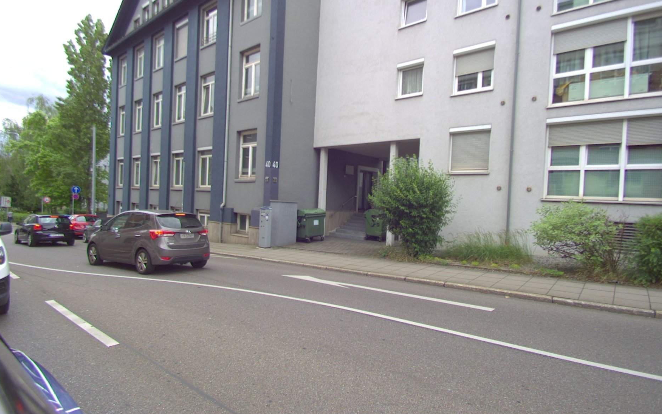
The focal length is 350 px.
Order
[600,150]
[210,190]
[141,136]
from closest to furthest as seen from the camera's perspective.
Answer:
[600,150] → [210,190] → [141,136]

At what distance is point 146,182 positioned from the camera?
2296cm

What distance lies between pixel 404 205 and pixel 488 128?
4.14 metres

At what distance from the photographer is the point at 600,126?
1008cm

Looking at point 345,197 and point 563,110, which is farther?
point 345,197

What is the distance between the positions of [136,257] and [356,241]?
31.4 ft

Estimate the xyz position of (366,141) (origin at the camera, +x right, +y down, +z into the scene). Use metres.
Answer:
(1.52, -2.70, 14.98)

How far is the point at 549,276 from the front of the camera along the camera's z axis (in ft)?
27.5

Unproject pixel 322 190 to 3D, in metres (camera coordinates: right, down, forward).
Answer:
(-0.44, -0.75, 16.82)

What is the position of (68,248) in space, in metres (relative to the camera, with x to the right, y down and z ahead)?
(-11.52, 1.77, 15.25)

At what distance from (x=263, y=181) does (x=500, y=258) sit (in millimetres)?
9811

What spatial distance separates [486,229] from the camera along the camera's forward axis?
38.8 ft

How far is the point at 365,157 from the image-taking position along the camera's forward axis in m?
20.5

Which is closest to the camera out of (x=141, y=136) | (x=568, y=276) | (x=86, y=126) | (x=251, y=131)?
(x=568, y=276)

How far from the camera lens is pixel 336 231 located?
1838 centimetres

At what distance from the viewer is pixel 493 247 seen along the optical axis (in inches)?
394

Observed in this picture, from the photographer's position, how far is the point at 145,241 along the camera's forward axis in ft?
27.8

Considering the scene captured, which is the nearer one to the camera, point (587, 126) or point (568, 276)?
point (568, 276)

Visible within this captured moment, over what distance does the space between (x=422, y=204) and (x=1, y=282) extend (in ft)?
30.2

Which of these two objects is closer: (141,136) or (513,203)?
(513,203)

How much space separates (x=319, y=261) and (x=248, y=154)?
9313mm

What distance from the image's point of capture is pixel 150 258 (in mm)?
8337

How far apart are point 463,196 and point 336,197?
297 inches
